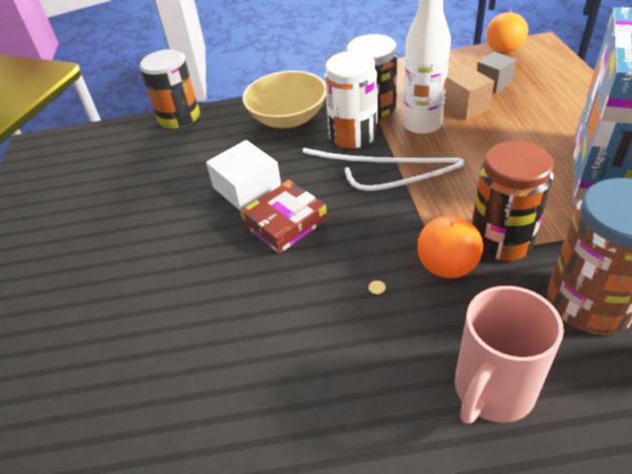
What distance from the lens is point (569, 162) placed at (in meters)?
0.777

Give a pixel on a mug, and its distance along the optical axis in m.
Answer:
(509, 334), 0.547 m

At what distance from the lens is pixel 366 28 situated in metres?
2.454

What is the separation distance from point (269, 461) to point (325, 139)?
50.8 centimetres

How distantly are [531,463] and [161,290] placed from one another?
44.4cm

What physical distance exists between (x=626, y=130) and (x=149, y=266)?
1.925ft

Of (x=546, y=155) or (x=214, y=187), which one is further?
(x=214, y=187)

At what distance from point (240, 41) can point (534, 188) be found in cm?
214.6

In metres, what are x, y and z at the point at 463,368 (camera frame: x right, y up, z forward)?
(0.136, -0.122, 0.516)

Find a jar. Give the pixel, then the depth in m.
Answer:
(351, 99), 0.774 m

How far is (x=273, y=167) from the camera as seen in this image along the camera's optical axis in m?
0.759

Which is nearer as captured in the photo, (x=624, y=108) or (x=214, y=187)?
(x=624, y=108)

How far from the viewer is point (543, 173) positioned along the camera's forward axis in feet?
1.889

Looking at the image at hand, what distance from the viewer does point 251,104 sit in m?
0.906

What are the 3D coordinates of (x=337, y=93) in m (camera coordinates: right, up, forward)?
(0.029, 0.202, 0.774)

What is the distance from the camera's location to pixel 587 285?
54.3 cm

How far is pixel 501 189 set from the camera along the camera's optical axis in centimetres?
59.0

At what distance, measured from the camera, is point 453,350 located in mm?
587

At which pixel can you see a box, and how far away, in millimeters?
(283,215), 710 millimeters
